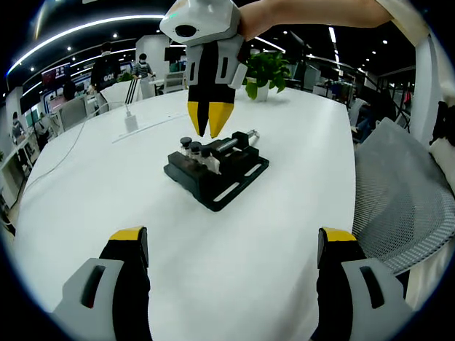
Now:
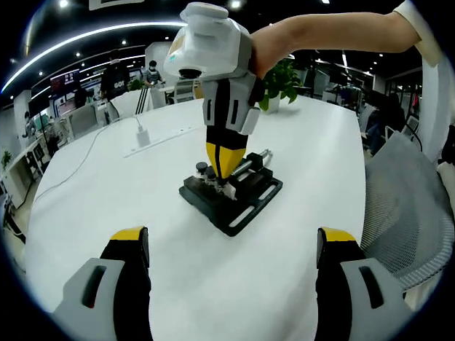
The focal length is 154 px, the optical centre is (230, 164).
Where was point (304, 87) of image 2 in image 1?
[294, 80]
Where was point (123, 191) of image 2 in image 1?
[109, 172]
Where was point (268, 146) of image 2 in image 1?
[255, 127]
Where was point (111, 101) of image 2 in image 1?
[100, 92]
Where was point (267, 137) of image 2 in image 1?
[254, 122]
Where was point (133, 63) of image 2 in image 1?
[124, 57]
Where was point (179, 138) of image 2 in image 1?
[167, 123]
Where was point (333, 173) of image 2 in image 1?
[322, 156]
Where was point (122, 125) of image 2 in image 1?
[111, 113]
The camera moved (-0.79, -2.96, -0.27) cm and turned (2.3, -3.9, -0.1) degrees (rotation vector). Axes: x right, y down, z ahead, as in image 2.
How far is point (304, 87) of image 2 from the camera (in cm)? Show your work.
Match in image 1: (294, 80)
Lens distortion: too large to triangulate
Estimated depth: about 167.3 cm
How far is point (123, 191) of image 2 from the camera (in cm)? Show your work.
Match in image 1: (109, 172)
Lens distortion: too large to triangulate
Estimated depth: about 26.5 cm
